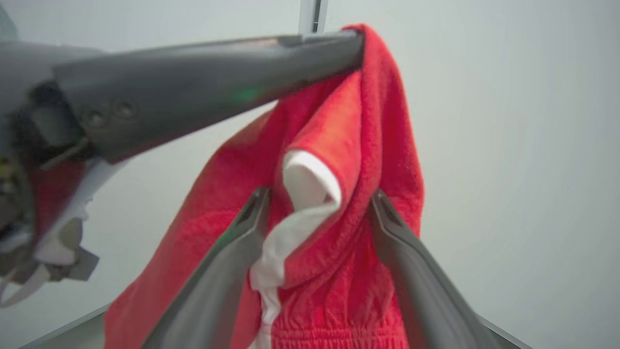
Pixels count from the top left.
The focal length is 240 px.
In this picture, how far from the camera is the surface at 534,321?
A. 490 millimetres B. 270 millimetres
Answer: A. 490 millimetres
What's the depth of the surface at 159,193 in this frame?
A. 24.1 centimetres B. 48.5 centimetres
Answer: B. 48.5 centimetres
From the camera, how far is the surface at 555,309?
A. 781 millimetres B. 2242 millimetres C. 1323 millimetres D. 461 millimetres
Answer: D. 461 millimetres
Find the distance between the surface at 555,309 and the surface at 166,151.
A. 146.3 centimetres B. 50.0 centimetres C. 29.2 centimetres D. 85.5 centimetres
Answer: D. 85.5 centimetres
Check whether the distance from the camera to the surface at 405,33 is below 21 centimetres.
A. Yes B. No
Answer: B. No
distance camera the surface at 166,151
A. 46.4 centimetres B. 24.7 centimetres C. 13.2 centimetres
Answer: A. 46.4 centimetres
